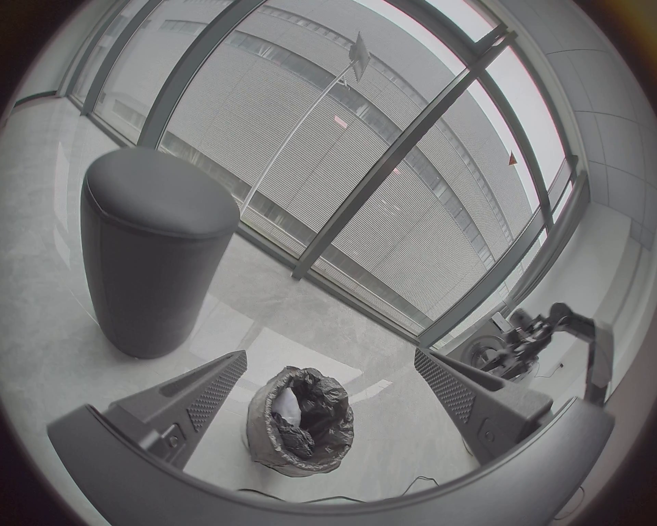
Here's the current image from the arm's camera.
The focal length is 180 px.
Where along the depth axis is the spot at column 383, row 190, counting from the camera? Answer in a sentence. Answer: It's 101.4 centimetres away.
Where along the depth axis is the spot at column 430, row 127, counting from the camera? Answer in a sentence. Answer: It's 75.2 centimetres away.
Where along the depth axis is the spot at column 325, row 242, counting from the camera? Answer in a sentence. Answer: It's 106.9 centimetres away.
Where along the depth axis is the spot at column 209, row 308, counting from the camera? Answer in a sentence. Answer: It's 58.5 centimetres away.
Where along the depth axis is the spot at column 455, row 315, counting from the camera? Answer in a sentence. Answer: It's 142.4 centimetres away.
Where along the depth axis is the spot at column 386, row 274, counting from the camera? Answer in a sentence. Answer: It's 130.1 centimetres away.
please estimate depth for the spot at column 442, row 308
Tell me briefly. Answer: Somewhere near 149.4 centimetres.
